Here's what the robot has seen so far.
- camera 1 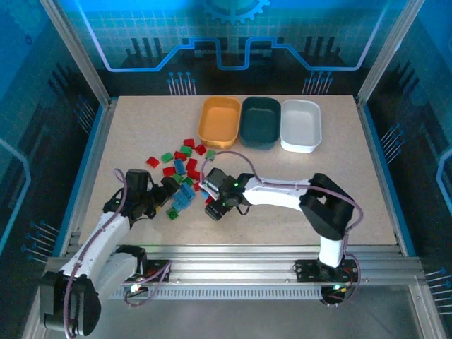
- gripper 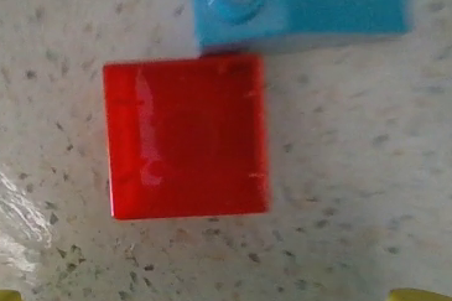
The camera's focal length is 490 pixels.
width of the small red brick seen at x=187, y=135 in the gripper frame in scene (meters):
0.032
